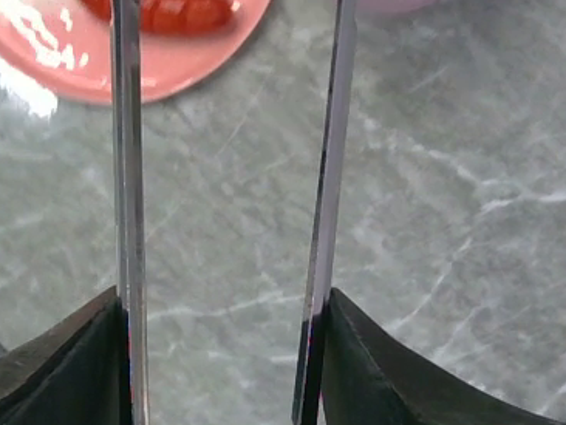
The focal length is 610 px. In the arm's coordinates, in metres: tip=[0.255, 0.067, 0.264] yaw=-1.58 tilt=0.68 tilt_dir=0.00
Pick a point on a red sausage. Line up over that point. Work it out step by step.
Red sausage: pixel (180, 13)
Spot straight below the gripper: (243, 174)
Error right in the image ≈ -0.035 m
Error up in the image ≈ 0.097 m
Image right, in the arm's axes = (cos(yaw), sin(yaw)) = (cos(-1.58), sin(-1.58)) = (-0.009, -1.000)
Image up, in the arm's axes = (-sin(yaw), cos(yaw)) = (1.000, -0.009)
Move = error right · image right + error up · image up = -0.035 · (-0.009, -1.000) + 0.097 · (1.000, -0.009) = (0.097, 0.034) m
Target = tip + move = (0.255, 0.067) + (0.097, 0.034) = (0.352, 0.101) m
Length of the move = √(0.097² + 0.034²) = 0.103 m
Already lined up (within 0.02 m)? 0.103 ≥ 0.02, so no
